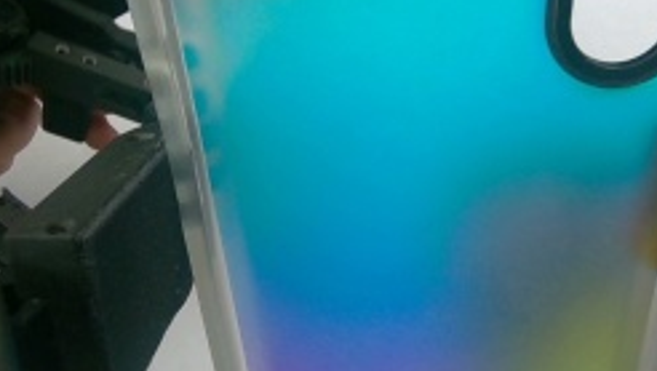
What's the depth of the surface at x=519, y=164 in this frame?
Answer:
The surface at x=519, y=164 sits about 7.7 centimeters away.
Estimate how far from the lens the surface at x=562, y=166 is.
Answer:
Maybe 7.7 centimeters.
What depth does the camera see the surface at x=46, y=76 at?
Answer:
I'd say 22.4 centimeters.
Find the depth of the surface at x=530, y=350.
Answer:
The surface at x=530, y=350 sits about 9.2 centimeters away.
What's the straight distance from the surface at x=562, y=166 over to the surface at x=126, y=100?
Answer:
The distance is about 19.0 centimeters.
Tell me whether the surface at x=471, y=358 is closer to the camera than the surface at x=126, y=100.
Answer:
yes
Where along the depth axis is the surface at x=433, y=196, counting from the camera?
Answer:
Close to 8.2 centimeters.
